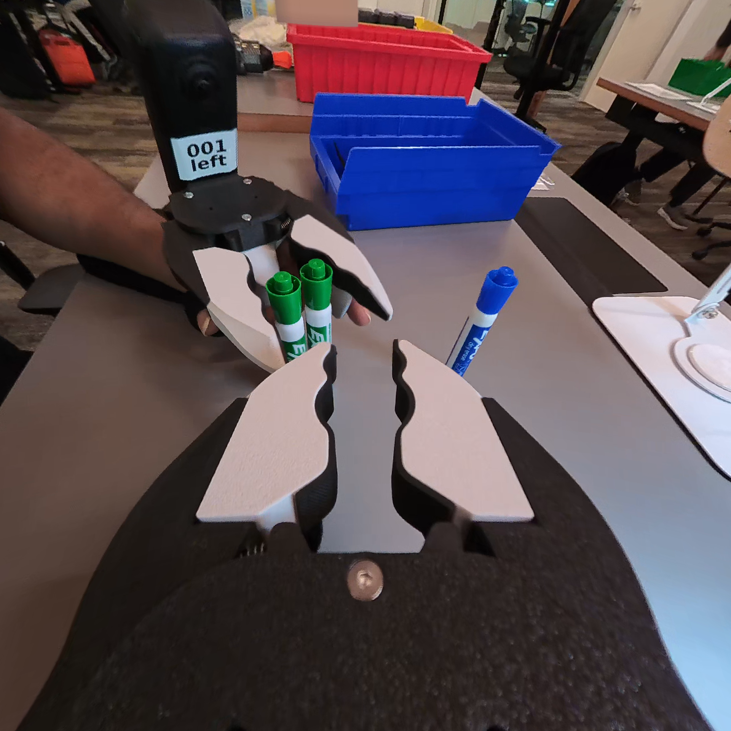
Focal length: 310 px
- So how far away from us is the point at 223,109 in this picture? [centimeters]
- About 17.1 cm.
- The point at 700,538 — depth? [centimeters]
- About 21.5 cm.
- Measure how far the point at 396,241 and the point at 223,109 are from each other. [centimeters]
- About 27.5 cm.
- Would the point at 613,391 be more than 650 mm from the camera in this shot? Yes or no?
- No.
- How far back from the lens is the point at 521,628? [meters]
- About 0.044 m.
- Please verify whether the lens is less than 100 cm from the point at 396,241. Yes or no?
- Yes.
